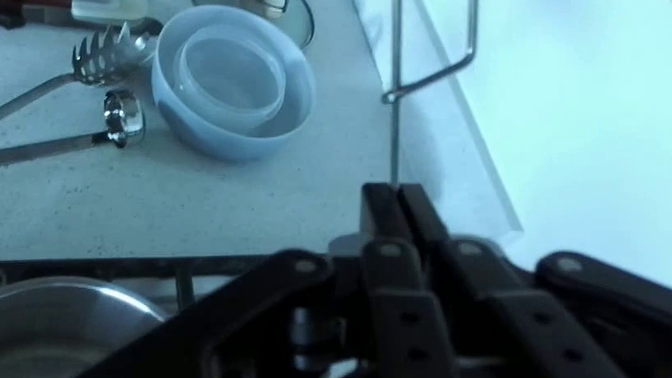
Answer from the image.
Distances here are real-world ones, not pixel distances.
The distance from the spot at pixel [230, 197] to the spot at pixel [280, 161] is 3.2 inches.
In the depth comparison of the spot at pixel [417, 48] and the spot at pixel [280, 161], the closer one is the spot at pixel [280, 161].
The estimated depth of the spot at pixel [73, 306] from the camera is 14.5 inches.
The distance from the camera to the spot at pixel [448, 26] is 29.3 inches.
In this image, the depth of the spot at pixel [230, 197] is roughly 23.7 inches.
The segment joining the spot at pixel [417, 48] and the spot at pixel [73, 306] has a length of 21.4 inches.
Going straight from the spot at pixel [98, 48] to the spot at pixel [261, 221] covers 9.6 inches.
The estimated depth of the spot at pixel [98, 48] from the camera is 23.5 inches.
